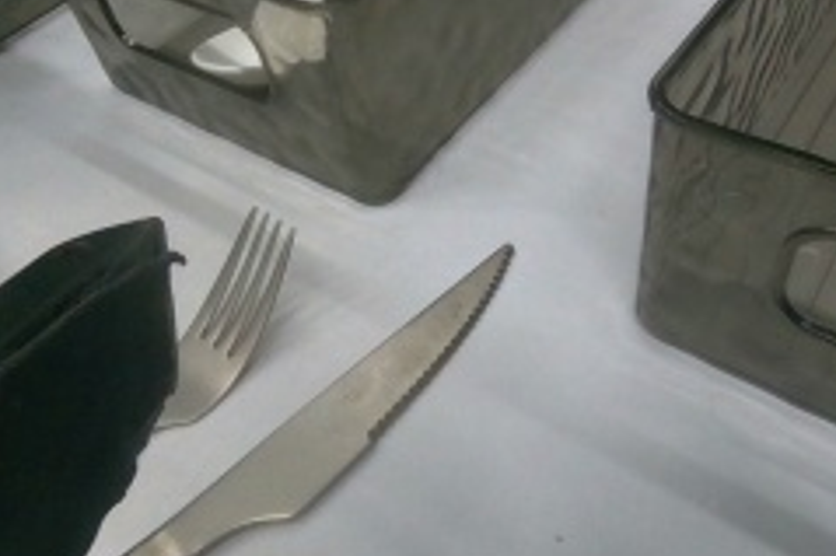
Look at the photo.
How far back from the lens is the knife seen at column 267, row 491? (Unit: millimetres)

184 mm

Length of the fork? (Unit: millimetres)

61 mm

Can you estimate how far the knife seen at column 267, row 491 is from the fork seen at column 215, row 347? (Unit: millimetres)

47 mm

